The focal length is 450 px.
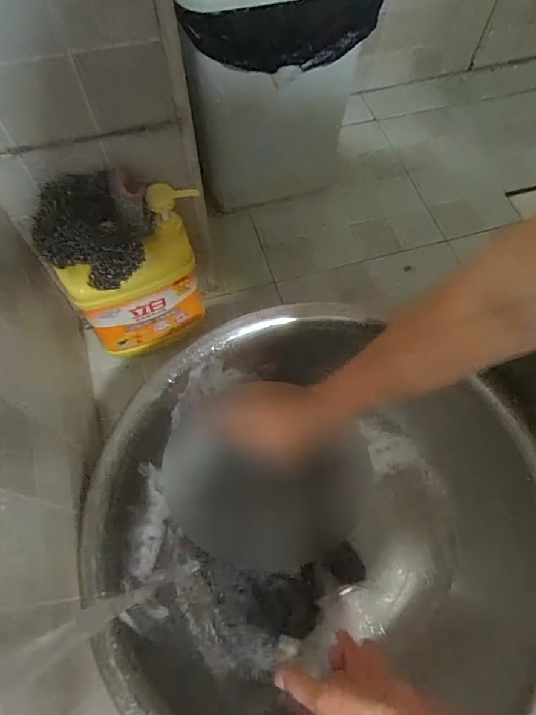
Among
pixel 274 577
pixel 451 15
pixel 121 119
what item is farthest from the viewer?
pixel 451 15

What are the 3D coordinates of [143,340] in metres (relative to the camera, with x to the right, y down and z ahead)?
(-0.166, -0.022, 0.598)

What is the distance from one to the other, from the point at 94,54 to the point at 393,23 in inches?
26.44

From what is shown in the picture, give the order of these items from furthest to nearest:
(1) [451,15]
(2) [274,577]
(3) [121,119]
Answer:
(1) [451,15], (2) [274,577], (3) [121,119]

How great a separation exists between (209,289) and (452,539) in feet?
1.536

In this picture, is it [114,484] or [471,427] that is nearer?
[114,484]

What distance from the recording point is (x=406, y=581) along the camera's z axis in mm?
524

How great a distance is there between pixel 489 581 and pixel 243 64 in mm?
664

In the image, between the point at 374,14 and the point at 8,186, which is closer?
the point at 8,186

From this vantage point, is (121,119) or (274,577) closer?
(121,119)

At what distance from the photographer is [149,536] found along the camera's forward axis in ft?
1.551

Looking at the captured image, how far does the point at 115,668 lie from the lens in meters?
0.368

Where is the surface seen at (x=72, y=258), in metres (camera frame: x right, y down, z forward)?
(-0.191, -0.097, 0.441)

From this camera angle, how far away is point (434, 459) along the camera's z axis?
1.868 ft

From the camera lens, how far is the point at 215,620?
481 millimetres

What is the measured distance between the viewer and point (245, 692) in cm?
44.8

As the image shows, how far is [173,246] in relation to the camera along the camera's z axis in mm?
494

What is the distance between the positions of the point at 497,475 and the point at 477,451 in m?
0.035

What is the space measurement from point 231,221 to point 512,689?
2.328ft

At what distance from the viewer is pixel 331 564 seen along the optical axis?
534 mm

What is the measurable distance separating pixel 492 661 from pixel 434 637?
0.188 feet

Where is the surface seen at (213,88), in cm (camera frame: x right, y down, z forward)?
(-7.0, -34.3, 57.4)

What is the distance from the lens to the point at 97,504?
42.3 centimetres
